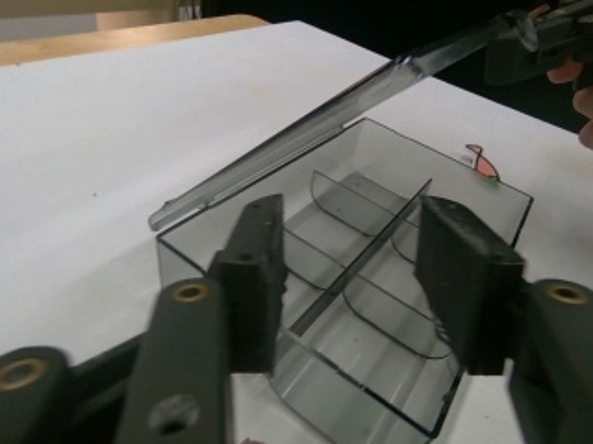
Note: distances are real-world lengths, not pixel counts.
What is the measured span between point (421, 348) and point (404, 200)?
126 millimetres

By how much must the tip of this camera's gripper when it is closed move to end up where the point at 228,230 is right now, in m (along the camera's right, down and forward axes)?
(-0.047, 0.002, 0.090)

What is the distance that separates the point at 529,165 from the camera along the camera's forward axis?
376mm

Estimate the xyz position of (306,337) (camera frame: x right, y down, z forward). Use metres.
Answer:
(0.005, 0.054, 0.189)

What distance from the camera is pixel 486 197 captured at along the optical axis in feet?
0.83

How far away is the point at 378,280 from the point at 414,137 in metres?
0.20

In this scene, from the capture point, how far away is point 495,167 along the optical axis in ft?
1.19

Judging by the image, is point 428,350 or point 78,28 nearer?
point 428,350

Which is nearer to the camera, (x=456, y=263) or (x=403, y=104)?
(x=456, y=263)

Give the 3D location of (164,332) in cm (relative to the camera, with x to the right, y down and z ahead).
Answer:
(-2.1, 1.7, 6.4)

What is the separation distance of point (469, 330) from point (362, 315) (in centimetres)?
12.8

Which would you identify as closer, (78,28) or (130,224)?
(130,224)

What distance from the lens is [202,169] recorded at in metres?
0.28

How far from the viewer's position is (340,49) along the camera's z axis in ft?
1.79

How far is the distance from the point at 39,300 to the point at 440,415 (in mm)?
171

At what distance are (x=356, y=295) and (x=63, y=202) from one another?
172 mm

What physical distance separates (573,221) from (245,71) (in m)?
0.34

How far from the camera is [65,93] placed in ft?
1.06

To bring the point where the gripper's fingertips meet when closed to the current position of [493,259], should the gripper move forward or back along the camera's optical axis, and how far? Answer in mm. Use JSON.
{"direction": "back", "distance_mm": 36}

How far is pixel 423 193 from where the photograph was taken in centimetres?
27.4

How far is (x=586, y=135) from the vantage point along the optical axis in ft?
0.84

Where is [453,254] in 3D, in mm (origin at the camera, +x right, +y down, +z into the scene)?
(34, 7, 87)

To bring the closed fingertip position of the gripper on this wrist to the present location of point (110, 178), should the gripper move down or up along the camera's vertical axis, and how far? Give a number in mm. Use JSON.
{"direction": "up", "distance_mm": 29}

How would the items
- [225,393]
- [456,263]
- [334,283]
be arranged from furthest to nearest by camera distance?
[334,283] > [456,263] > [225,393]

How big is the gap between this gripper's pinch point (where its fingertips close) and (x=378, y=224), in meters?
0.16

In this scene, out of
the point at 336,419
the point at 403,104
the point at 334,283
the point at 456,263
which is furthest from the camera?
the point at 403,104

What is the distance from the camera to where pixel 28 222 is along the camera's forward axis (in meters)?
0.21
